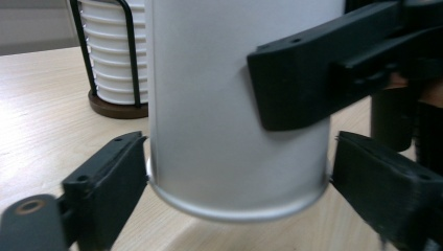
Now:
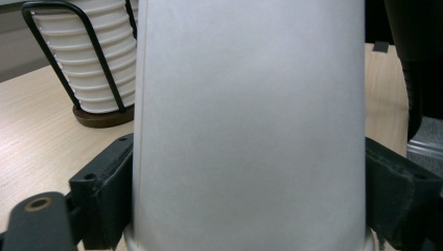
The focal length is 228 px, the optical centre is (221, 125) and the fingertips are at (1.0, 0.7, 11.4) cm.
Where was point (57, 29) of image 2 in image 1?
[98, 16]
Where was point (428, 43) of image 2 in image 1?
out of view
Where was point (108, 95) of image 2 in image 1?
[128, 88]
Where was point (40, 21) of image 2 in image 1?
[83, 4]
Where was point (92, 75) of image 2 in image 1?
[118, 66]
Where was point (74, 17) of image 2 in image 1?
[118, 8]
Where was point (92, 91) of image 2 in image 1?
[113, 81]
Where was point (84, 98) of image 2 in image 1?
[102, 86]
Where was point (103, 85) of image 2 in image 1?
[127, 77]
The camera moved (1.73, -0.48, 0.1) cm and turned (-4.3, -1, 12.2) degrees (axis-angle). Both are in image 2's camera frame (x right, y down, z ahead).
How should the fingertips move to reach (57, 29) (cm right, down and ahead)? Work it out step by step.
Match in image 1: (98, 16)
Lens distortion: small
Without the rotation = (98, 16) rotated by (4.3, 1, -12.2) degrees = (76, 25)
Disparity in x = 76 - 57 = 19 px
Pixels from centre = 76 - 221 = -145 px
Depth = (focal length * move right - pixels from centre * move ahead) / disparity = (228 * 1.73 - (-145) * 0.1) / 19 = (394.44 - (-14.5)) / 19 = 408.94 / 19 = 21.5 cm
Right of the camera ≈ -15.6 cm
Down from the camera ≈ -9.2 cm
From the fingertips = (right, down, depth) - fingertips = (-15.6, -9.2, 21.5) - (1.0, 0.7, 11.4) = (-16.6, -9.9, 10.1) cm
Between the fingers? no
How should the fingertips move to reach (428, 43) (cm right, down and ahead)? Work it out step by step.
Match in image 1: out of view, so can't triangulate
Estimated depth ≈ 12.5 cm
Right of the camera ≈ 11.5 cm
Down from the camera ≈ -4.6 cm
From the fingertips = (right, down, depth) - fingertips = (11.5, -4.6, 12.5) - (1.0, 0.7, 11.4) = (10.5, -5.3, 1.1) cm
Between the fingers? no
